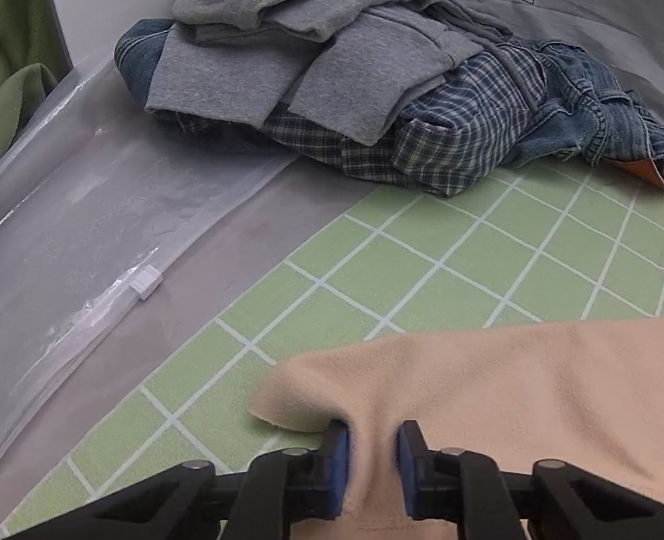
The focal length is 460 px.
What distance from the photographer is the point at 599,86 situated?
29.4 cm

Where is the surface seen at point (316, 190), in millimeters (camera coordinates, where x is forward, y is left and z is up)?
(274, 10, 48)

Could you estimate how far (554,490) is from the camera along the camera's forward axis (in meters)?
0.07

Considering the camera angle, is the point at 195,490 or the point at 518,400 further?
the point at 518,400

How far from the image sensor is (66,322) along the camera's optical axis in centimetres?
20.5

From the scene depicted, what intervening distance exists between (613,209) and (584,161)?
0.06m

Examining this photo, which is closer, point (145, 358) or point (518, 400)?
point (518, 400)

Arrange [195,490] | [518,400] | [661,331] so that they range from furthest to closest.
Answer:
[661,331], [518,400], [195,490]

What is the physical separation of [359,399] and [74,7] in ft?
1.25

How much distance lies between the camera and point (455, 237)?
9.58 inches

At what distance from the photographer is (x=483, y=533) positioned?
63 mm

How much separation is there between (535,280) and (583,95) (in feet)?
0.52

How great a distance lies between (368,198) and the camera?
10.51 inches

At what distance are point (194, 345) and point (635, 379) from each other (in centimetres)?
20.7

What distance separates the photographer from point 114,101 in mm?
335

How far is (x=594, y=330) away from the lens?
19.4 centimetres

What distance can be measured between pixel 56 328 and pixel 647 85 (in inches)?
21.72

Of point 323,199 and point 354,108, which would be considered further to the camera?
point 323,199

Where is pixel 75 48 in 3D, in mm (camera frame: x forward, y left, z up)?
(309, 220, 194)

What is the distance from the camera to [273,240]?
0.24 m

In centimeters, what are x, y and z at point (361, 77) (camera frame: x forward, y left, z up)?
(23.7, -1.4, 10.8)

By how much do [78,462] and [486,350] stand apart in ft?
0.60

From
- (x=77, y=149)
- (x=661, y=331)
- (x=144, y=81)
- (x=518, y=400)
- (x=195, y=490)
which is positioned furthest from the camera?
(x=77, y=149)
